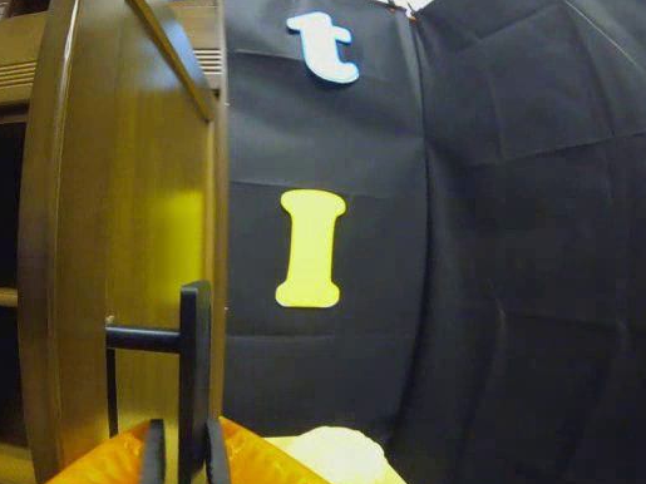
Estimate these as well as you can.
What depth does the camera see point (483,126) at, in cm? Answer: about 93.1 centimeters
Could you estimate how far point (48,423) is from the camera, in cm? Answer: about 9.7 centimeters
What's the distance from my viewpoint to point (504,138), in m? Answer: about 0.869 meters
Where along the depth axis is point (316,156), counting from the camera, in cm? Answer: about 98.8 centimeters
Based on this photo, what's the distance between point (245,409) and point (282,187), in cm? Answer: about 62.4 centimeters
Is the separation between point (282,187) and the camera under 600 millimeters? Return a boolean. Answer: false
